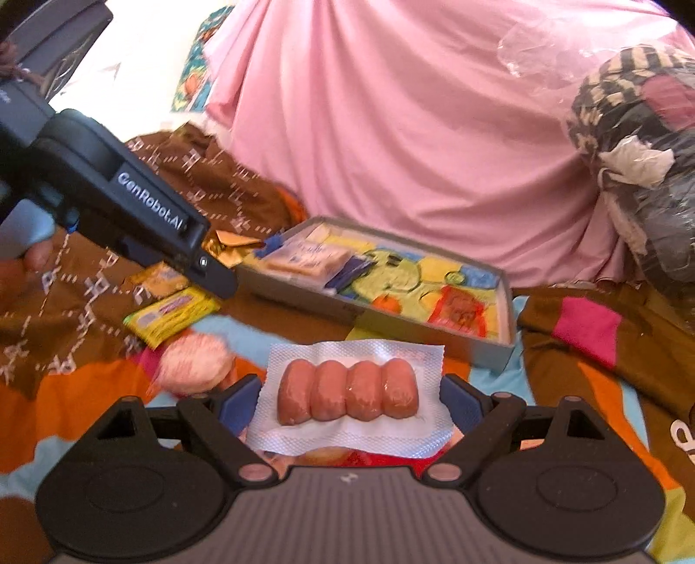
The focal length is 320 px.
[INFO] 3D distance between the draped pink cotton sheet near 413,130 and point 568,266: 381 mm
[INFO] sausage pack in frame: true
